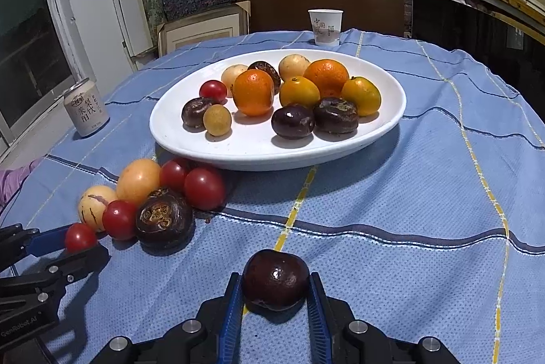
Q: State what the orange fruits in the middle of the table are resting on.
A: They are resting on the large plate.
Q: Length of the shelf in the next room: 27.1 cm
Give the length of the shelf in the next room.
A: 27.1 cm
Q: Which sits in front relative to the camera, the blue tablecloth located at <415, 201> or the dark purple fruit located at <275, 279>?
A: the dark purple fruit
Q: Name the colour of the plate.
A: The plate is white.
Q: Teleop here, how wide is the dark purple fruit located at <275, 279> so I can set the jaws?
A: about 1.2 inches
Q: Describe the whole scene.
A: A table covered with a cloth holds a white plate of assorted round fruits, with more fruits lying beside it. A can and a paper cup stand near the table's edges. In the foreground, a gripper has its two fingers around a dark, round fruit, and part of another gripper shows at the left.
